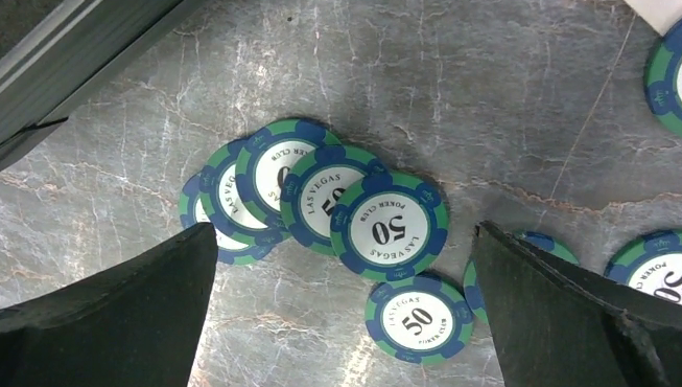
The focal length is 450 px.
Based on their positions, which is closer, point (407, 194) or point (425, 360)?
point (407, 194)

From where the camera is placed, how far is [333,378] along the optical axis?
0.632 ft

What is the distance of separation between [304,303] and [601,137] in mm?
120

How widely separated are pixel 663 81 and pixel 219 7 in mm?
133

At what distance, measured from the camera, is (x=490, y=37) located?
13.0 cm

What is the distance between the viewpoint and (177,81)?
0.510 feet

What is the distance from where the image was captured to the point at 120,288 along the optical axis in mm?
91

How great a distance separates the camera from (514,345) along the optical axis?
0.113m

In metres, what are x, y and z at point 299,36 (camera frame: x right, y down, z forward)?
(-0.013, -0.050, 0.141)

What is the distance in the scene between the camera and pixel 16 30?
0.095 meters

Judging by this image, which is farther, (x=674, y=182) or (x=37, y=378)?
(x=674, y=182)

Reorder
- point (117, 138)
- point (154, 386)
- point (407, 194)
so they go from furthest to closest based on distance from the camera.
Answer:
point (117, 138), point (407, 194), point (154, 386)

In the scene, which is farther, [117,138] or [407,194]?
[117,138]

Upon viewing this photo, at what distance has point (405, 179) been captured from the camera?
0.148 meters

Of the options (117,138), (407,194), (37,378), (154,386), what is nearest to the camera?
(37,378)

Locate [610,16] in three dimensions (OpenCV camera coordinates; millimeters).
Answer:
(75, -49, 121)

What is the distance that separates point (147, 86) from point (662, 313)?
0.520 feet

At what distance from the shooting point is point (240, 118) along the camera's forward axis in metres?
0.156

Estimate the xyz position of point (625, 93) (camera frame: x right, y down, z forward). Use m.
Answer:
(0.083, -0.029, 0.128)

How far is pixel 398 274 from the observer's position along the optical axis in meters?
0.159

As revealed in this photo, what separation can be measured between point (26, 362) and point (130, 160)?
120 mm

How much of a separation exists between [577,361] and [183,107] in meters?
0.139

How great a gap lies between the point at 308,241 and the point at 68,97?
85 mm
